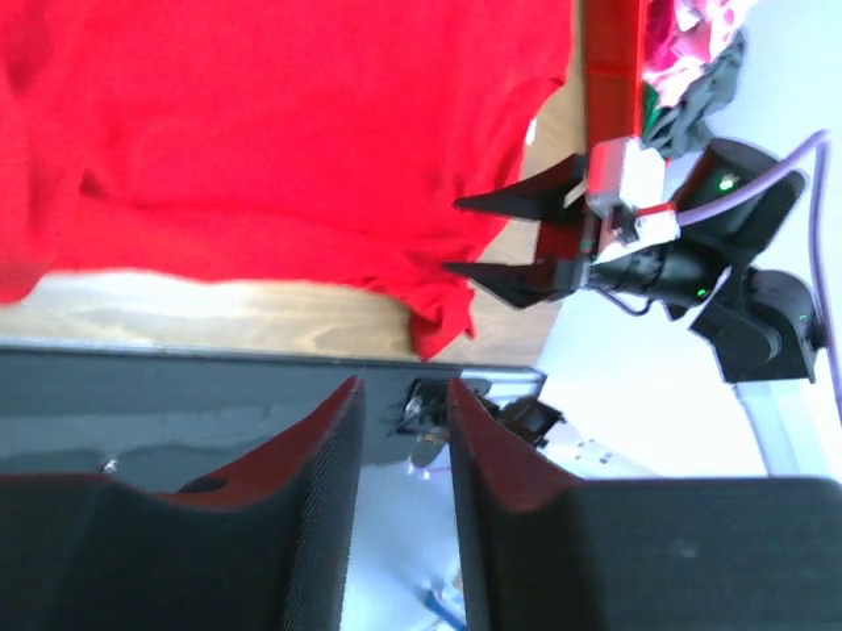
How far away is the red t-shirt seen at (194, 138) from the hand's fingertips? Report lengths in mm. Answer: 230 mm.
